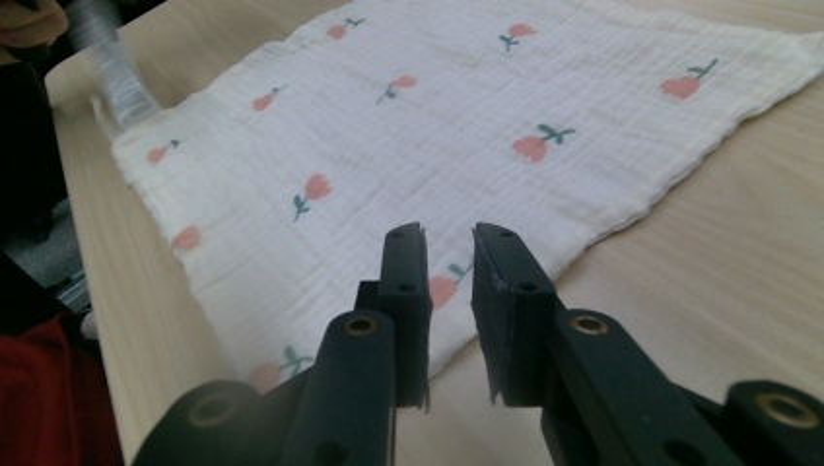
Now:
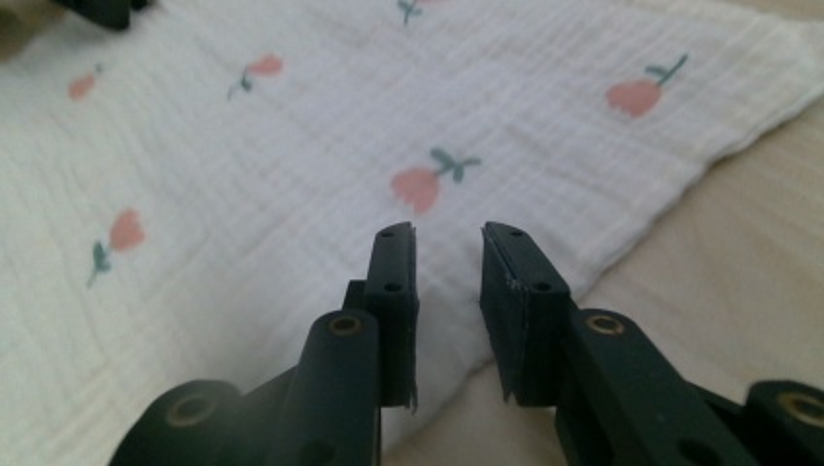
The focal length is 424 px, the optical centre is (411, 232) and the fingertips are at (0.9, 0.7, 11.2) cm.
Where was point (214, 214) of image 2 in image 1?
[385, 171]
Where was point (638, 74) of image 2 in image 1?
[682, 73]
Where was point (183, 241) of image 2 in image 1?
[363, 190]
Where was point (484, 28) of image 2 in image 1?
[566, 50]
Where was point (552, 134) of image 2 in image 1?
[624, 112]
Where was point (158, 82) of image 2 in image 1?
[322, 96]
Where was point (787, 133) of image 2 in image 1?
[792, 103]
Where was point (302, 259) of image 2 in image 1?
[454, 194]
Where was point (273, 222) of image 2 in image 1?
[430, 173]
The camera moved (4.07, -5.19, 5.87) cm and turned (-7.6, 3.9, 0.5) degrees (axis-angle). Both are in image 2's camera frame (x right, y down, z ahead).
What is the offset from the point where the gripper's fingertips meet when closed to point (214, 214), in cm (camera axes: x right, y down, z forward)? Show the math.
Same point in image 1: (385, 171)
Lens distortion: small
With the camera's turn undone = (385, 171) rotated by (7.6, -3.9, -0.5) degrees = (354, 112)
Parallax in x = 354 − 214 = 140 px
Pixels from centre = 354 − 411 = -57 px
Depth = (focal length × move right − pixels from centre × move ahead) ÷ parallax = (424 × 4.07 − (-57) × 5.87) ÷ 140 = (1725.68 − (-334.59)) ÷ 140 = 2060.27 ÷ 140 = 14.7 cm
Right of the camera = (x − centre x) × depth ÷ focal length = (214 − 411) × 14.7 ÷ 424 = -6.8 cm
Down from the camera = (y − centre y) × depth ÷ focal length = (214 − 232) × 14.7 ÷ 424 = -0.6 cm
From the fingertips = (right, down, depth) − fingertips = (-6.8, -0.6, 14.7) − (0.9, 0.7, 11.2) = (-7.7, -1.3, 3.5) cm
Between the fingers? no
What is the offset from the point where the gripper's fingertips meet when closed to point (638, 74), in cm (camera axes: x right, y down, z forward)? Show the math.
Same point in image 1: (682, 73)
Lens distortion: small
With the camera's turn undone = (682, 73) rotated by (7.6, -3.9, -0.5) degrees = (656, 11)
Parallax in y = 11 − 74 = -63 px
Pixels from centre = 11 − 232 = -221 px
Depth = (focal length × move down − pixels from centre × move ahead) ÷ parallax = (424 × (-5.19) − (-221) × 5.87) ÷ (-63) = (-2200.56 − (-1297.27)) ÷ (-63) = -903.29 ÷ (-63) = 14.3 cm
Right of the camera = (x − centre x) × depth ÷ focal length = (638 − 411) × 14.3 ÷ 424 = 7.7 cm
Down from the camera = (y − centre y) × depth ÷ focal length = (74 − 232) × 14.3 ÷ 424 = -5.3 cm
From the fingertips = (right, down, depth) − fingertips = (7.7, -5.3, 14.3) − (0.9, 0.7, 11.2) = (6.8, -6.0, 3.1) cm
Between the fingers? no
